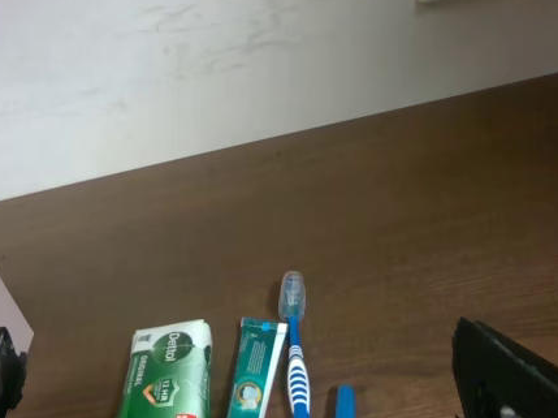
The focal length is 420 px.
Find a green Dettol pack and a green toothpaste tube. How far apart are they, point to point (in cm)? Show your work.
Green Dettol pack: at (164, 405), depth ≈ 24.2 cm
Green toothpaste tube: at (260, 341), depth ≈ 29.1 cm
Offset across the image ≈ 6.4 cm
Depth offset = 29.1 − 24.2 = 4.9 cm
Distance = √(offset across the image² + depth offset²) = √(6.4² + 4.9²) = 8.1 cm
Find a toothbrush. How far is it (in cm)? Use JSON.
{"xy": [292, 298], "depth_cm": 31.0}
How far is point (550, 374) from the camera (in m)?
0.066
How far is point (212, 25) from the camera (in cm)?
55.0
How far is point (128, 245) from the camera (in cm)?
45.5
